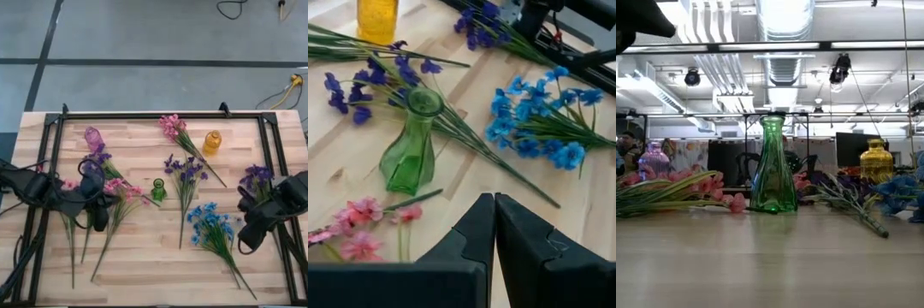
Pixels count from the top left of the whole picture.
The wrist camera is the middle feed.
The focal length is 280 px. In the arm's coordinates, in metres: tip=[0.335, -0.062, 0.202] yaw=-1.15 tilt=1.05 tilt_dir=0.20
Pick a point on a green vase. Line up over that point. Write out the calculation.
Green vase: pixel (410, 146)
Going straight down, the gripper lands at: (405, 302)
Error right in the image ~ -0.026 m
Error up in the image ~ 0.129 m
Image right, in the arm's axes = (cos(yaw), sin(yaw)) = (cos(-1.15), sin(-1.15)) = (0.408, -0.913)
Image up, in the arm's axes = (-sin(yaw), cos(yaw)) = (0.913, 0.408)
Move = error right * image right + error up * image up = -0.026 * (0.408, -0.913) + 0.129 * (0.913, 0.408) = (0.107, 0.076) m
New position = tip + move = (0.335, -0.062) + (0.107, 0.076) = (0.442, 0.014) m
Distance to move = sqrt(0.107**2 + 0.076**2) = 0.131 m
Lined up before the move (within 0.02 m)? 0.131 >= 0.02, so no
